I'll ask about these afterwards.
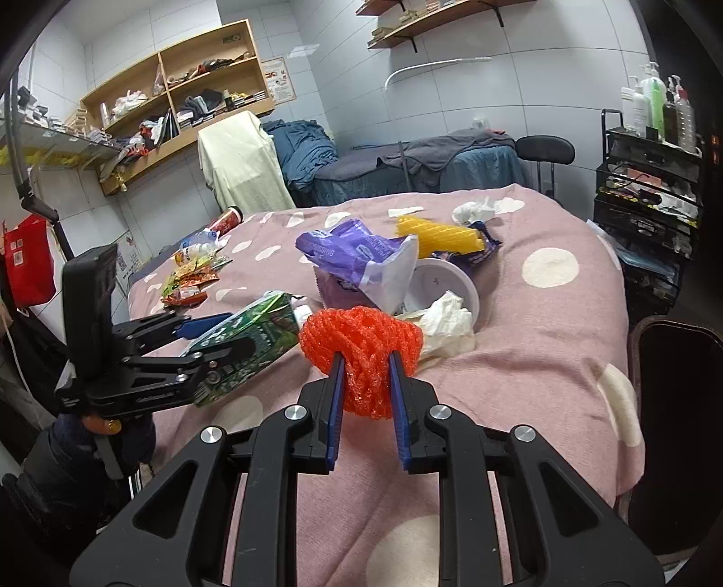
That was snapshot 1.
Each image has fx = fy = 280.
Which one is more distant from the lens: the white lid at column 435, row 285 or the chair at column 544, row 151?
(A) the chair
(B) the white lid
A
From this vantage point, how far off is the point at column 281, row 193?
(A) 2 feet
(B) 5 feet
B
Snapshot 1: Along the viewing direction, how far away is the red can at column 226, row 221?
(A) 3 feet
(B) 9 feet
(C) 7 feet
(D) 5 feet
A
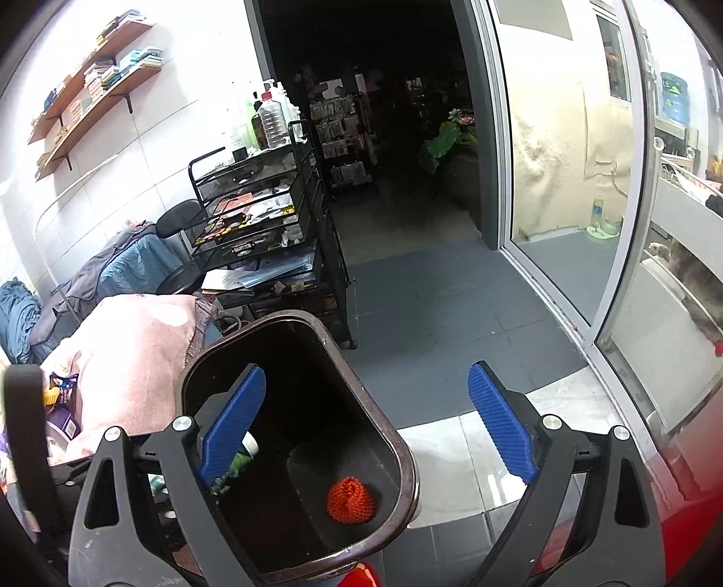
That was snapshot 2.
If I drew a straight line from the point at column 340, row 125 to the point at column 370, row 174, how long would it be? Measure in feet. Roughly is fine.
2 feet
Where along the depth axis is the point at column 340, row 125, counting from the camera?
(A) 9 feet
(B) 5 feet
A
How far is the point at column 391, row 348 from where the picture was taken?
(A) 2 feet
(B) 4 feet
B
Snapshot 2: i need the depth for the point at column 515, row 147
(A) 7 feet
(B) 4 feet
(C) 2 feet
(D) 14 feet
B
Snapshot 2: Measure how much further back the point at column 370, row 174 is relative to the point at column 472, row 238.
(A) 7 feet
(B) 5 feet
B
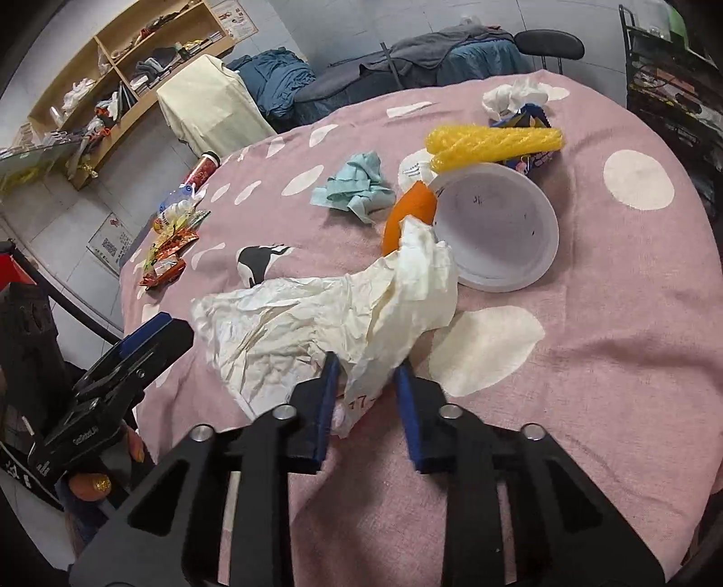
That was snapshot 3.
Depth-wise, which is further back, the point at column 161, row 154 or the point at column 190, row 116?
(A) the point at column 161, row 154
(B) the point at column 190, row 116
A
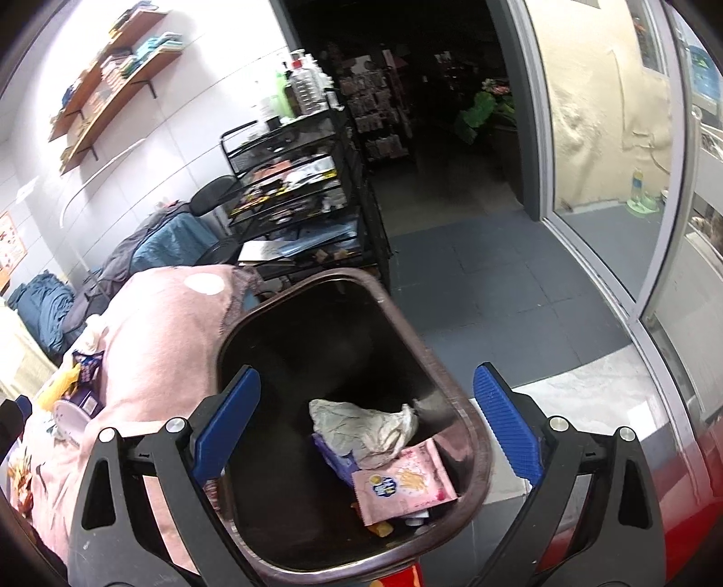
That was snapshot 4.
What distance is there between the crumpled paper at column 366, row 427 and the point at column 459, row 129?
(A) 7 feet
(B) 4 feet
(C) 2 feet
A
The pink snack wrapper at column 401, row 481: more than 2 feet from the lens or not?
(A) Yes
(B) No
B
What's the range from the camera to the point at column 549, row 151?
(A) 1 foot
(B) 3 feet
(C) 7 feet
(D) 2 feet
B
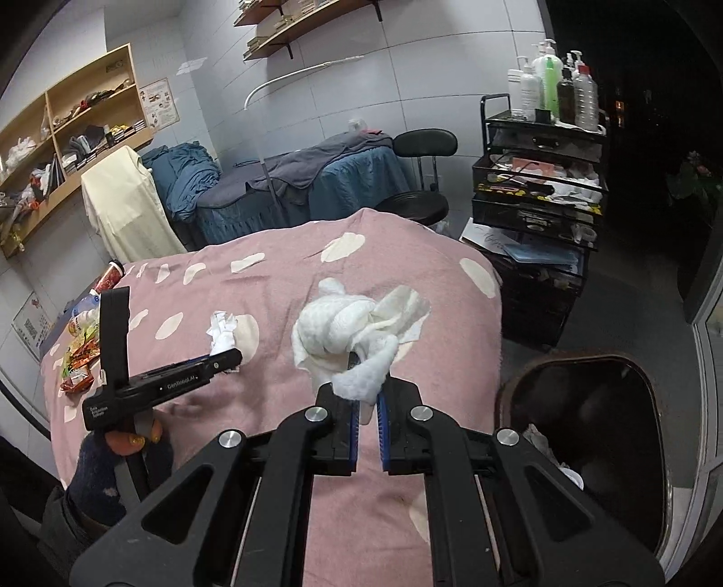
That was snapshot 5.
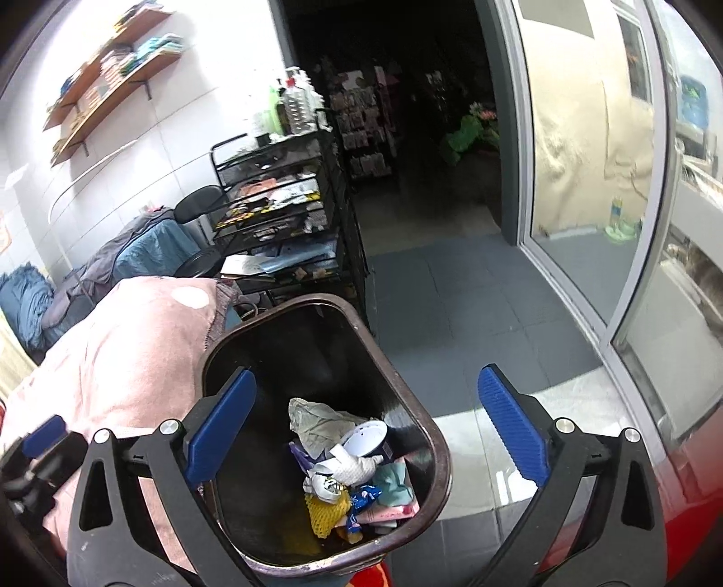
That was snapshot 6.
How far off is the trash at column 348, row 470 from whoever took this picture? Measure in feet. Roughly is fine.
1 foot
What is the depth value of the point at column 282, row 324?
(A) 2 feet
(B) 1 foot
B
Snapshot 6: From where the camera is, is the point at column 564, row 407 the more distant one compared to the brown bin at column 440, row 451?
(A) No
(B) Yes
B
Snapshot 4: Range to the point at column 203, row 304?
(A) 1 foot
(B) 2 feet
A
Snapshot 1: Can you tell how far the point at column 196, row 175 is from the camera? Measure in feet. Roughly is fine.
6 feet
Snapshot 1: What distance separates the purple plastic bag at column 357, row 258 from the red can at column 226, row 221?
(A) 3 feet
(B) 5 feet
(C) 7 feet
A
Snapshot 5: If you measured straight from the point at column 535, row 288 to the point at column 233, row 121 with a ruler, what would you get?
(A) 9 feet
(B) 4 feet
A
